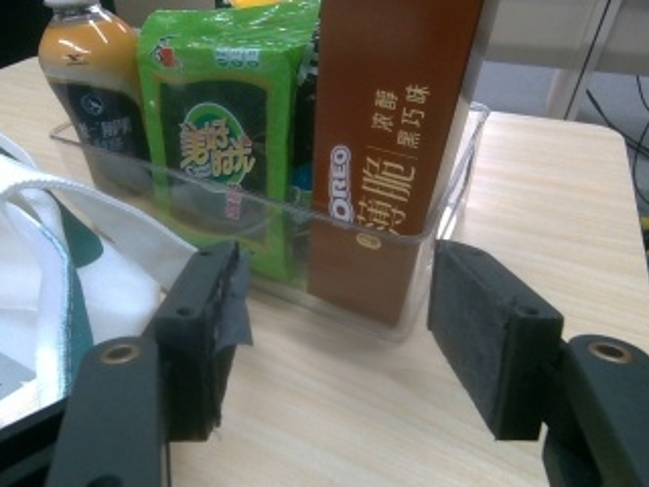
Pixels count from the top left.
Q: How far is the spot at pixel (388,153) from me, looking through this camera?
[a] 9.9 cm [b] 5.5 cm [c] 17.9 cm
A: c
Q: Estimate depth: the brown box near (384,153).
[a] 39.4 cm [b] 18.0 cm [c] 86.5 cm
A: b
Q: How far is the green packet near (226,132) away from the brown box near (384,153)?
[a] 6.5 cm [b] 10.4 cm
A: b
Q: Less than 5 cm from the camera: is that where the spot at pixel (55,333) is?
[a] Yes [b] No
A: b
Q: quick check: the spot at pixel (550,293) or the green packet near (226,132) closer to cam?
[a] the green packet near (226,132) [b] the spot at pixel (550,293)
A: a
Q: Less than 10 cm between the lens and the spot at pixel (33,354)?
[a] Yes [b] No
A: b
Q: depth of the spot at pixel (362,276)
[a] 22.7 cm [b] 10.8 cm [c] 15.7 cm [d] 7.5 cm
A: a
